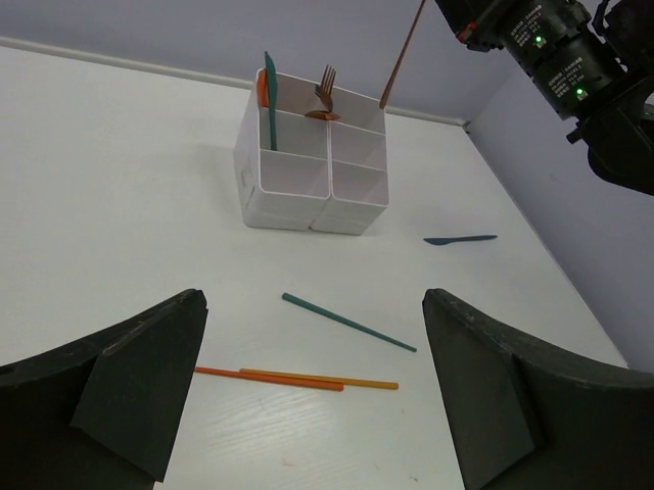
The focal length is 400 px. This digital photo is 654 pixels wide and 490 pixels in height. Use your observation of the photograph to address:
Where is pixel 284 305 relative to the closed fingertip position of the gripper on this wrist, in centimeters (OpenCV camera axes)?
(-4.8, 4.9, 32.7)

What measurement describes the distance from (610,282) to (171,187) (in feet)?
2.658

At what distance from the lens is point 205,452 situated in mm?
352

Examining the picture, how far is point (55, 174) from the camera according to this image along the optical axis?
0.443 m

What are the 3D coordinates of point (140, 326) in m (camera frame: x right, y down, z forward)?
(-0.049, 0.020, 0.104)

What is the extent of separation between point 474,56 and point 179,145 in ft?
2.172

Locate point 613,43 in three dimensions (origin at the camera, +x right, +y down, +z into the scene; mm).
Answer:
(224, -164, 312)

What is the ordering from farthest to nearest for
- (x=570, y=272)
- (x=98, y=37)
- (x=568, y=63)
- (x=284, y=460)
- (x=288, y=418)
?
(x=570, y=272)
(x=98, y=37)
(x=288, y=418)
(x=284, y=460)
(x=568, y=63)

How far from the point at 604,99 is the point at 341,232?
1.135 feet

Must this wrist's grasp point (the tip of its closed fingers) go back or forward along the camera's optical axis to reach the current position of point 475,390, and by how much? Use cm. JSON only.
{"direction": "back", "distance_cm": 4.9}

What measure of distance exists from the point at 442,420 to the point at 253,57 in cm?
63.6

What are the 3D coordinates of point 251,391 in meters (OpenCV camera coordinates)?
(-0.079, 0.142, 0.402)

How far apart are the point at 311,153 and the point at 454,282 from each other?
0.994 feet

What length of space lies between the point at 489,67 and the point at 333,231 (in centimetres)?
61.4

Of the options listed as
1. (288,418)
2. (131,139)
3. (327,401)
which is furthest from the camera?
(131,139)

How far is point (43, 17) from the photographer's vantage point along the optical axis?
535 millimetres

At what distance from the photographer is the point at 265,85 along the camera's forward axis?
1.564 ft

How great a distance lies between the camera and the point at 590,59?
0.325 metres

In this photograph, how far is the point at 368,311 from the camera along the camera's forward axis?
1.725 feet

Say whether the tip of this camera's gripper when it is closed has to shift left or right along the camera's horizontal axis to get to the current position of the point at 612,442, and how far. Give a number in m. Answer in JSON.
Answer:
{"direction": "right", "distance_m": 0.045}

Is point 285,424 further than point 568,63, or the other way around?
point 285,424

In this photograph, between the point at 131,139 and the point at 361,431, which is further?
the point at 131,139

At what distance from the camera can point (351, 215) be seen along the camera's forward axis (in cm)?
55.0

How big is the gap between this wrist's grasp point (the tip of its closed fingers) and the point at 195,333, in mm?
44

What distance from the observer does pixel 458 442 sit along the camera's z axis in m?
0.116

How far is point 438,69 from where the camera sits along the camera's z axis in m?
0.852

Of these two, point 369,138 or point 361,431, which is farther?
point 369,138
